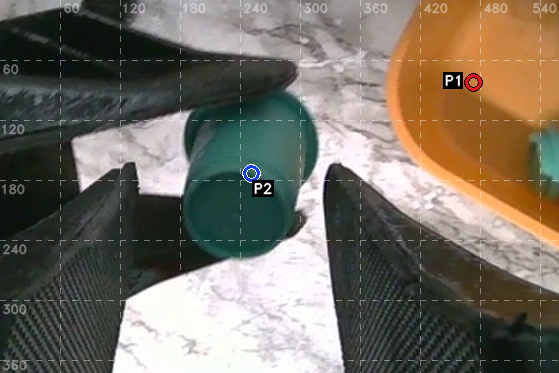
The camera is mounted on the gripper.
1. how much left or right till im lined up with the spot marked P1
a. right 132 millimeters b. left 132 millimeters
a. right 132 millimeters
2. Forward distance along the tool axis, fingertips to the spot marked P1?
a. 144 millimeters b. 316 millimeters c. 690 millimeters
a. 144 millimeters
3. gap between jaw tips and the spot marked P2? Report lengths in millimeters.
19 millimeters.
